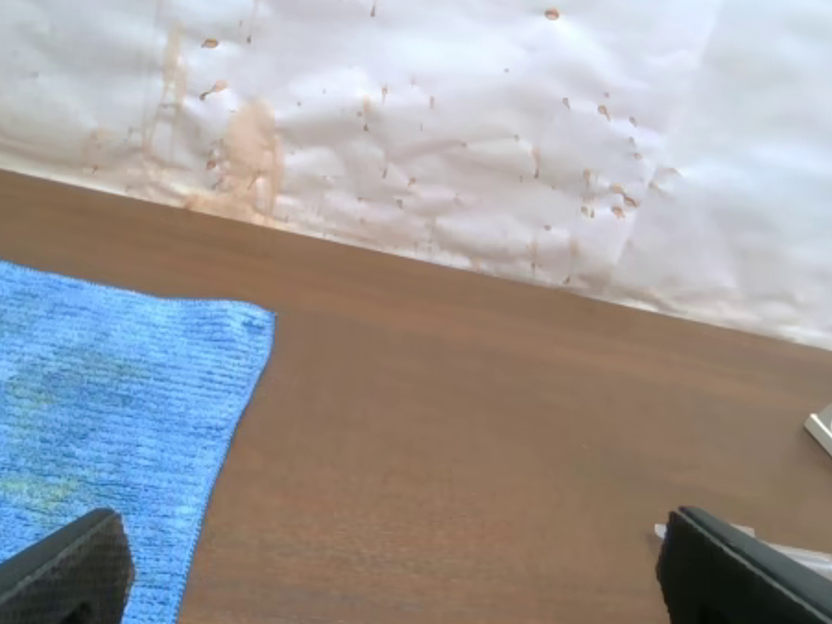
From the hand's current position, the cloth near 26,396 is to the left.
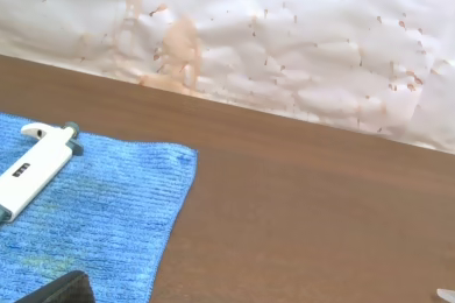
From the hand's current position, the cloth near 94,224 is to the left.
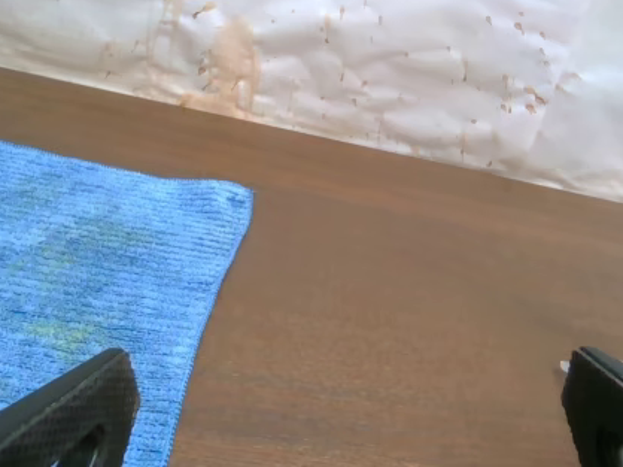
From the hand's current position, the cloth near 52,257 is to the left.
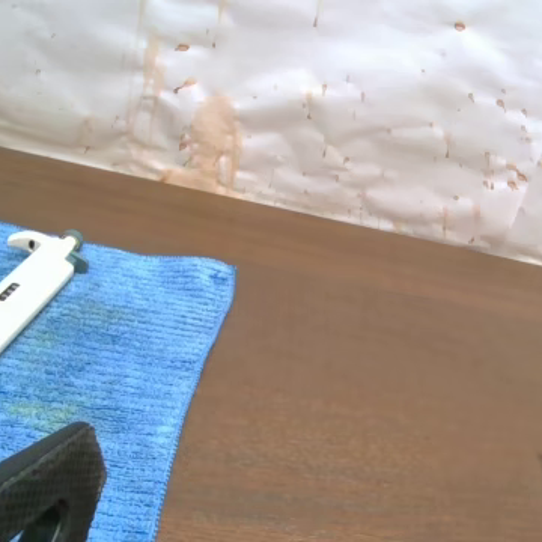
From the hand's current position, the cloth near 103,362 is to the left.
